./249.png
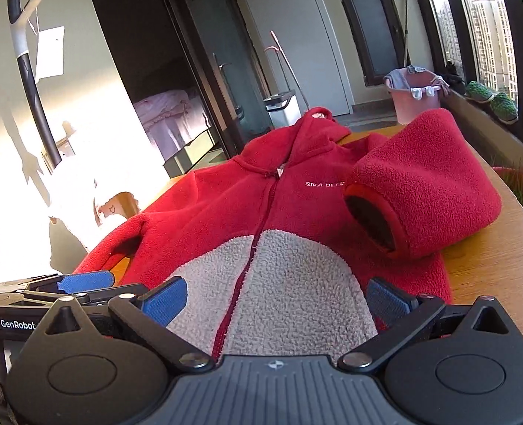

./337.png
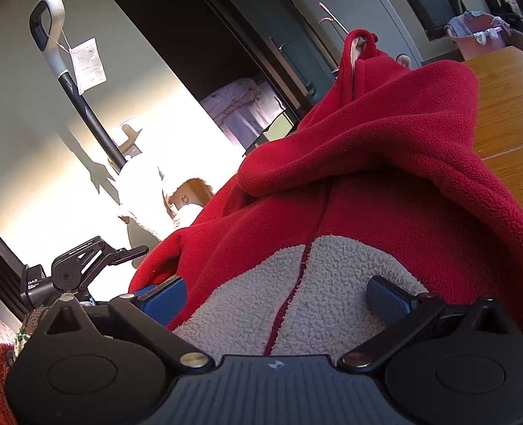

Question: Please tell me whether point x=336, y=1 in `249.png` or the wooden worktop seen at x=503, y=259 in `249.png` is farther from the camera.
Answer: point x=336, y=1 in `249.png`

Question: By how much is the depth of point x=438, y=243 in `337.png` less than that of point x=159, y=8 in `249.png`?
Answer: 116.6 centimeters

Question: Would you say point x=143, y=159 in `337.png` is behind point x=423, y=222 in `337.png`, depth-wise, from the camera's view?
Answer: yes

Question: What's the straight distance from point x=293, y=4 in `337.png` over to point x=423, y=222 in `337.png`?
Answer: roughly 253.8 centimeters

